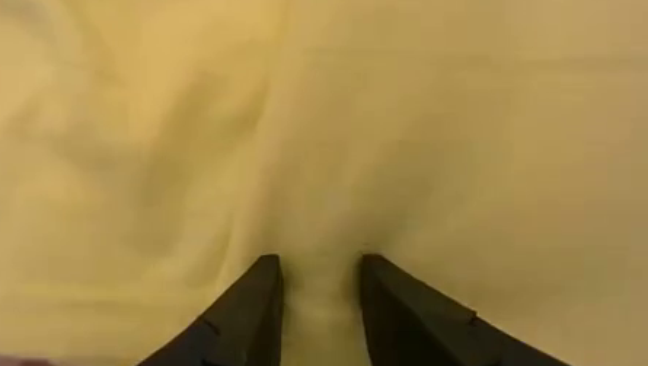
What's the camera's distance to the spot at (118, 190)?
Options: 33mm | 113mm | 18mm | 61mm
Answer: 113mm
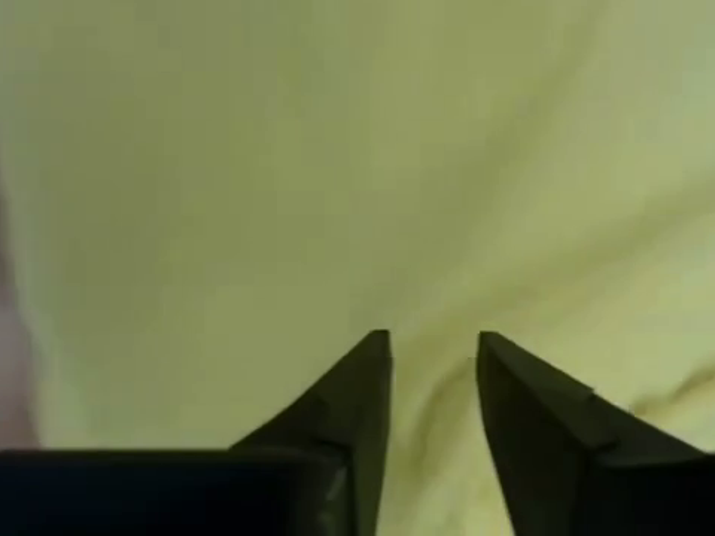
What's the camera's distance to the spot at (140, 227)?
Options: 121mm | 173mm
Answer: 121mm
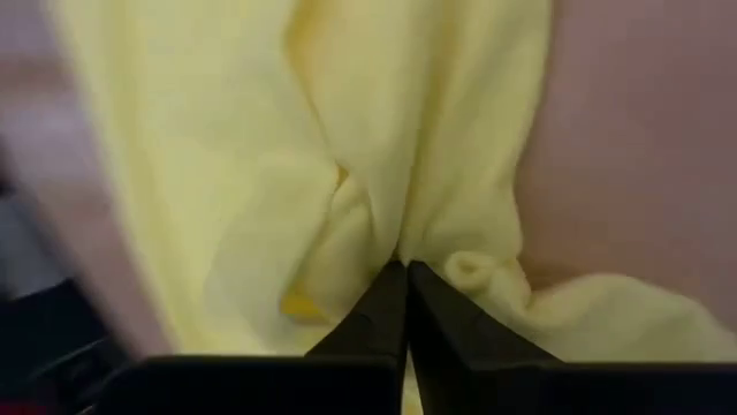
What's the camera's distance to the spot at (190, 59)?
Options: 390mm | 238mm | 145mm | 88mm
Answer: 145mm
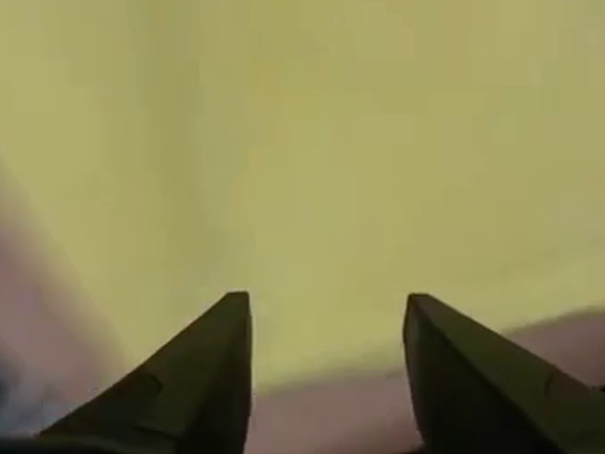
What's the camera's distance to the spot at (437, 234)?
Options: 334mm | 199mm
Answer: 199mm
